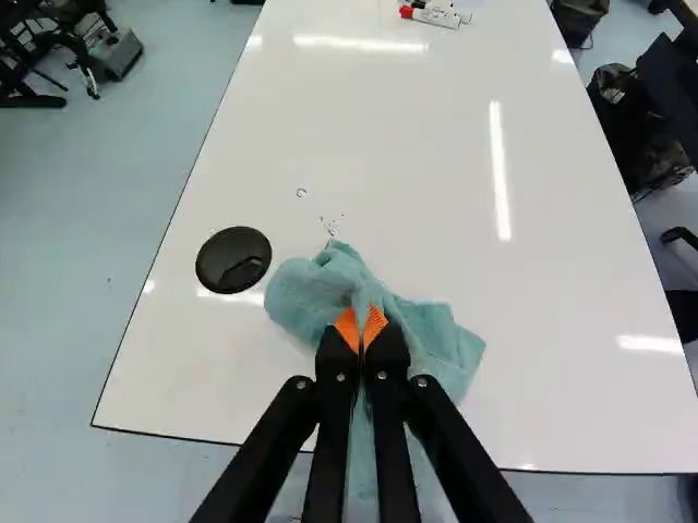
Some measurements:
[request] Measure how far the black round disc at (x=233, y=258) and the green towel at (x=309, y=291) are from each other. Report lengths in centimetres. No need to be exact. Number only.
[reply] 17
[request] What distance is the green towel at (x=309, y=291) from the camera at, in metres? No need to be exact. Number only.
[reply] 0.18
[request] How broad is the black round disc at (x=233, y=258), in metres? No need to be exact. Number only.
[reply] 0.09
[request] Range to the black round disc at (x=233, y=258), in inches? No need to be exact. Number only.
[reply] 12
